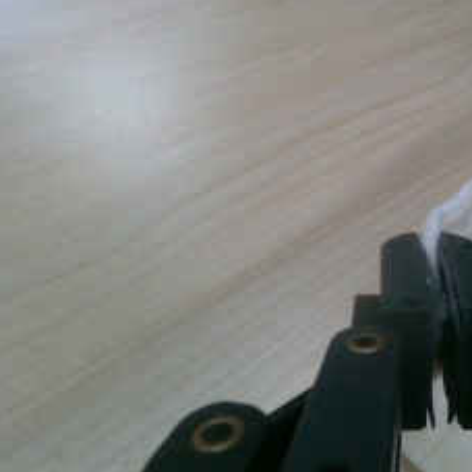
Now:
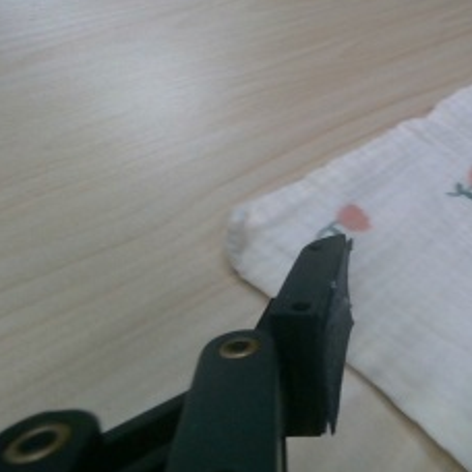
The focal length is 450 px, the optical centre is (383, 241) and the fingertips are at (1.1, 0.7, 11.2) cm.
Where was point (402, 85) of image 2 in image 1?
[377, 93]
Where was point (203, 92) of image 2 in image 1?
[166, 103]
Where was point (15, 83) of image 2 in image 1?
out of view
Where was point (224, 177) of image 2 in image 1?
[191, 193]
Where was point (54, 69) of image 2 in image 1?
[0, 81]
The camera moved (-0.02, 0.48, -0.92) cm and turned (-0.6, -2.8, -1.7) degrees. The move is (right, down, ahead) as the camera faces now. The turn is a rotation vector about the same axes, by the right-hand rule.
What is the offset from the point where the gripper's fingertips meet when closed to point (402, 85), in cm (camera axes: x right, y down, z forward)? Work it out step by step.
In image 1: (377, 93)
Lens distortion: small
Without the rotation = (377, 93) rotated by (0.6, 2.8, 1.7) degrees = (403, 88)
Shift in y = 88 − 85 = 3 px, too small to triangulate
Estimated depth ≈ 27.4 cm
Right of the camera = (x − centre x) × depth ÷ focal length = (402 − 383) × 27.4 ÷ 450 = 1.2 cm
Down from the camera = (y − centre y) × depth ÷ focal length = (85 − 241) × 27.4 ÷ 450 = -9.5 cm
Offset = (right, down, depth) − fingertips = (1.2, -9.5, 27.4) − (1.1, 0.7, 11.2) = (0.1, -10.2, 16.2) cm
Between the fingers? no
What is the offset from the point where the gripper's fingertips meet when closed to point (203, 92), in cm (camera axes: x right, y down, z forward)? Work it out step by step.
In image 1: (166, 103)
Lens distortion: small
Without the rotation = (166, 103) rotated by (0.6, 2.8, 1.7) degrees = (196, 95)
Shift in x = 196 − 203 = -7 px, too small to triangulate
Estimated depth ≈ 23.4 cm
Right of the camera = (x − centre x) × depth ÷ focal length = (203 − 383) × 23.4 ÷ 450 = -9.4 cm
Down from the camera = (y − centre y) × depth ÷ focal length = (92 − 241) × 23.4 ÷ 450 = -7.7 cm
Offset = (right, down, depth) − fingertips = (-9.4, -7.7, 23.4) − (1.1, 0.7, 11.2) = (-10.5, -8.4, 12.2) cm
Between the fingers? no
